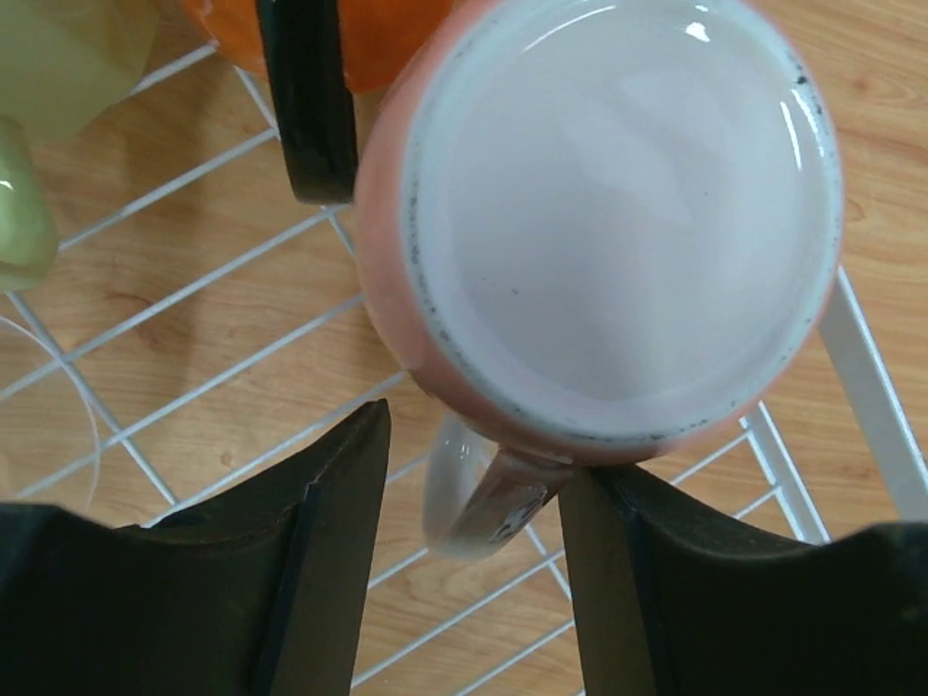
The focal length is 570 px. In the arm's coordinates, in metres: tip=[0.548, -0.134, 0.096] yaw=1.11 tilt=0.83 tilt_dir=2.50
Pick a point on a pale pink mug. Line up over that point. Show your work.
Pale pink mug: at (609, 218)
Spot straight below the gripper: (470, 423)
Error right in the image ≈ 0.010 m
Error up in the image ≈ 0.044 m
Image right, in the arm's axes = (cos(yaw), sin(yaw)) = (cos(1.11), sin(1.11)) = (0.445, 0.896)
Image up, in the arm's axes = (-sin(yaw), cos(yaw)) = (-0.896, 0.445)
Move = error right * image right + error up * image up = 0.010 * (0.445, 0.896) + 0.044 * (-0.896, 0.445) = (-0.035, 0.029) m
Goal = tip + move = (0.548, -0.134) + (-0.035, 0.029) = (0.513, -0.105) m
Length of the move = sqrt((-0.035)^2 + 0.029^2) = 0.045 m
Already lined up (within 0.02 m)? 0.045 >= 0.02, so no
